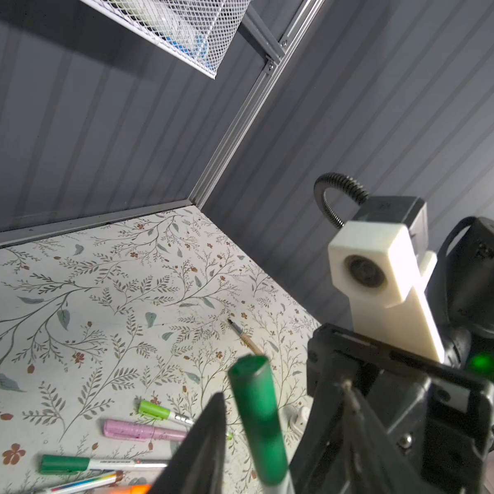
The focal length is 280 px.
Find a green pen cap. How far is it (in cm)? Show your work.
Position in the image: (147, 407)
Endpoints: (138, 405), (168, 415)
Apparent size = √((168 - 138)² + (415 - 405)²) = 32 px
Actual size ≈ 4.1 cm
Distance from the camera = focal length · actual size / apparent size = 280 · 4.1 / 32 = 35.9 cm
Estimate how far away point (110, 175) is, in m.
0.545
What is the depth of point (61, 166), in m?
0.444
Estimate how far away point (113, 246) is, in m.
0.527
